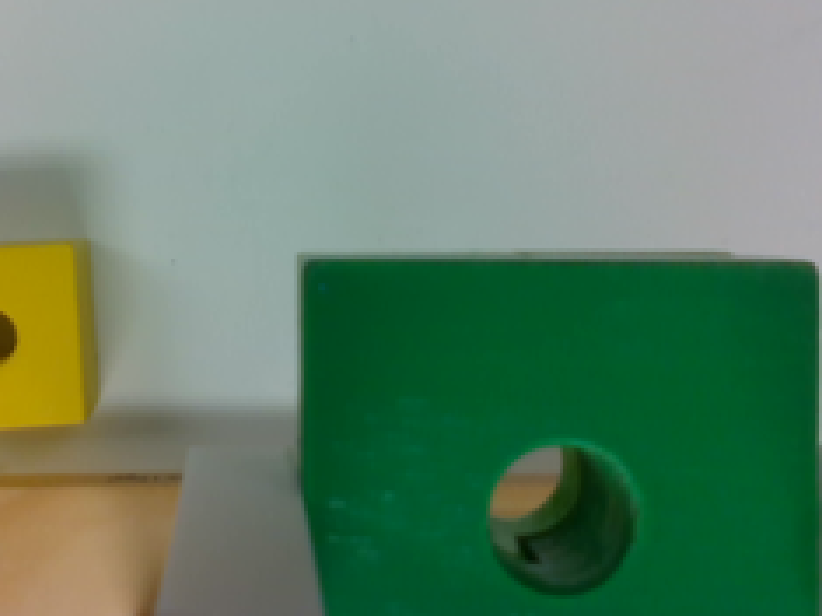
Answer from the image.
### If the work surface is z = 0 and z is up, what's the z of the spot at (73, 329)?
About 1.1 in.

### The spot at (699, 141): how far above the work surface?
About 0.0 in.

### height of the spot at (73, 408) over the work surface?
About 1.1 in.

